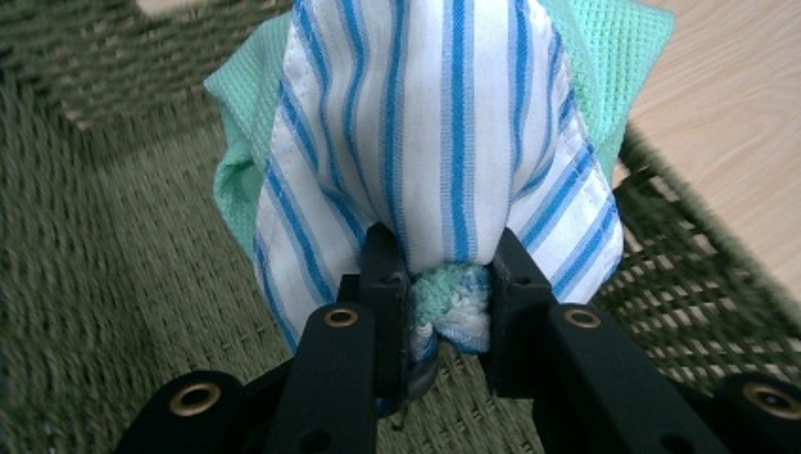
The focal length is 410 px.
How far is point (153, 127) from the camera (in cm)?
30.0
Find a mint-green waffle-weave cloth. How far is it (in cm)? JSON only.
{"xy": [616, 33], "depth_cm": 12.5}
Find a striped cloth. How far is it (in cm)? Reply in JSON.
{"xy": [429, 142], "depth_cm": 8.2}
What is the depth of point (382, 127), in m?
0.084
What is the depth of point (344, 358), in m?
0.062
